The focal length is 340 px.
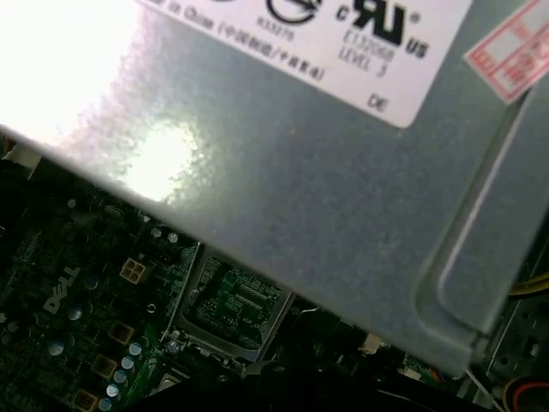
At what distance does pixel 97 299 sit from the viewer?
172 mm

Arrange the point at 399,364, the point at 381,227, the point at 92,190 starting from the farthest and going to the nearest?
the point at 92,190 → the point at 399,364 → the point at 381,227

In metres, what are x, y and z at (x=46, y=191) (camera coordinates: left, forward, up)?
(0.107, 0.158, 0.009)

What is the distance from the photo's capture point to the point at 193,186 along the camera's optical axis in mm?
34

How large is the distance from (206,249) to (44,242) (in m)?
0.085

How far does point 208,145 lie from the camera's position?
3.4cm

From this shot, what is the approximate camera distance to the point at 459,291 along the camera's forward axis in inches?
1.29

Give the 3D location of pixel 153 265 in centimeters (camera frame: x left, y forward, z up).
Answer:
(6.2, 17.1, -2.8)

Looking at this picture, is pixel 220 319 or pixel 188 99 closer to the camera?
pixel 188 99

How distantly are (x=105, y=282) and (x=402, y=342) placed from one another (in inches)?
6.84

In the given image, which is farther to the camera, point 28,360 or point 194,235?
point 28,360

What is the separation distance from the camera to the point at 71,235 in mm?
175

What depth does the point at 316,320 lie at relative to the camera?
170 mm

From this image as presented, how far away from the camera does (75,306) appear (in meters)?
0.170

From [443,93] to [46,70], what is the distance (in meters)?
0.041

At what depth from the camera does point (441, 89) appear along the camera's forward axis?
3.4 cm

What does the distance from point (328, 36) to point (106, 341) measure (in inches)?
7.16

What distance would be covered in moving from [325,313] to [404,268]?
146 mm

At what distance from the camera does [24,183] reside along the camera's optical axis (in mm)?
148

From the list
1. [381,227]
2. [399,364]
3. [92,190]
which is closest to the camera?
[381,227]

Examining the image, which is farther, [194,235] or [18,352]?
[18,352]

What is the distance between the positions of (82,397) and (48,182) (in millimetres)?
105

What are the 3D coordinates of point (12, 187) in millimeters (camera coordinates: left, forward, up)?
(114, 146, 10)
